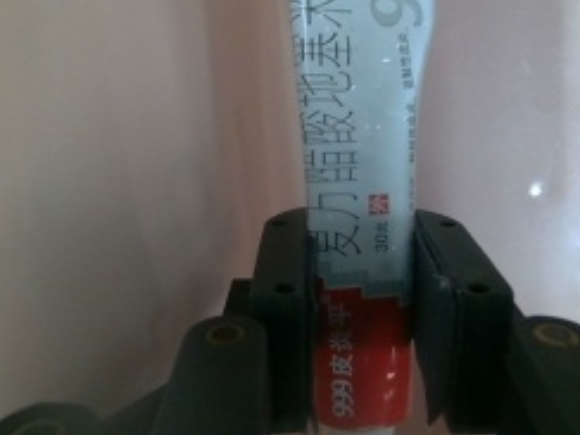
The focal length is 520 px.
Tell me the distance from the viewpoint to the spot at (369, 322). About 94 millimetres.
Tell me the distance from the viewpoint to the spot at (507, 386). About 74 millimetres.
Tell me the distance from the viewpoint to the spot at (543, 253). About 152 millimetres.
